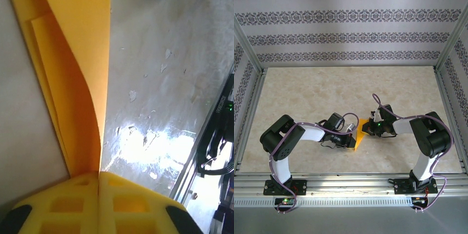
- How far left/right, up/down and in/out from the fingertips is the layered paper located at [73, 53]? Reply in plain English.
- To bring the fingertips to the layered paper located at [73, 53], the gripper must move 0.8 centimeters left, 5.7 centimeters up and 0.2 centimeters back.
